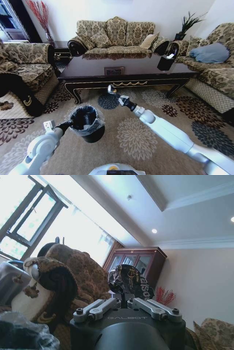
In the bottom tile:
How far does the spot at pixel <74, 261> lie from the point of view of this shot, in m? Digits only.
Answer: 1.717
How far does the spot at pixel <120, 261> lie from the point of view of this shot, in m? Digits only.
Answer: 3.806
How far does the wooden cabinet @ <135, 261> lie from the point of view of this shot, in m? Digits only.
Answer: 3.431
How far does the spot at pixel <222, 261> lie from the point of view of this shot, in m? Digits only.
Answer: 2.460
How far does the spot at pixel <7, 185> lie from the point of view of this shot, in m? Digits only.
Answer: 2.830
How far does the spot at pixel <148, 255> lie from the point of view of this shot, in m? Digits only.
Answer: 3.209
